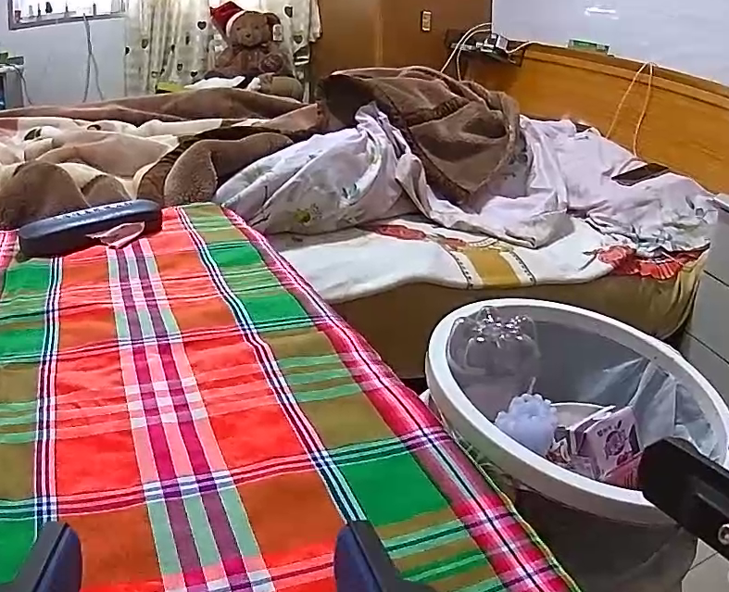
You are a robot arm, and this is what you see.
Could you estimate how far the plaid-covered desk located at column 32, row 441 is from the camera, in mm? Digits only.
249
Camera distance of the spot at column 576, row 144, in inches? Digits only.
58.9
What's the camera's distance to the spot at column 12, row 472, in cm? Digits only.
22.6
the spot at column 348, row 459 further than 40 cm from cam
No
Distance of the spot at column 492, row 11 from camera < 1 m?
No
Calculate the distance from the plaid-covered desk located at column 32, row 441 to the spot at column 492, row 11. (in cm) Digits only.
251.3
